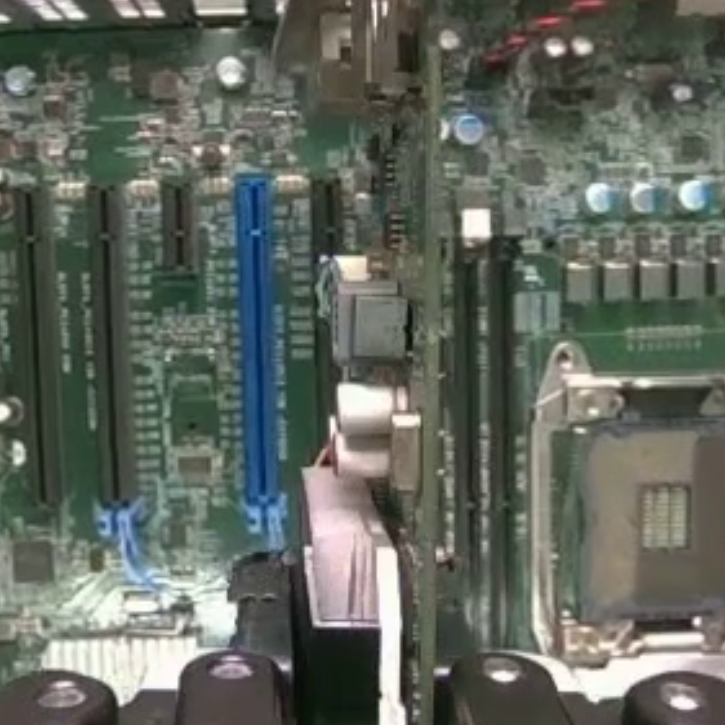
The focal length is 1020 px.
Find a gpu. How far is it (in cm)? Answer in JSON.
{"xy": [344, 659], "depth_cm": 11.8}
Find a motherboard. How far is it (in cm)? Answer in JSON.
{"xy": [163, 437], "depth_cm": 28.9}
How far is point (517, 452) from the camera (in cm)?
29.0
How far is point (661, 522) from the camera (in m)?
0.292
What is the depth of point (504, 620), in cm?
29.2
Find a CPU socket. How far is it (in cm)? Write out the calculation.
Pixel: (664, 501)
Endpoints: (661, 377), (667, 645)
Size in pixels = √((667 - 661)² + (645 - 377)²) = 268 px
True size ≈ 7.8 cm
Depth = focal length · true size / size in pixels = 1020 · 7.8 / 268 = 29.7 cm
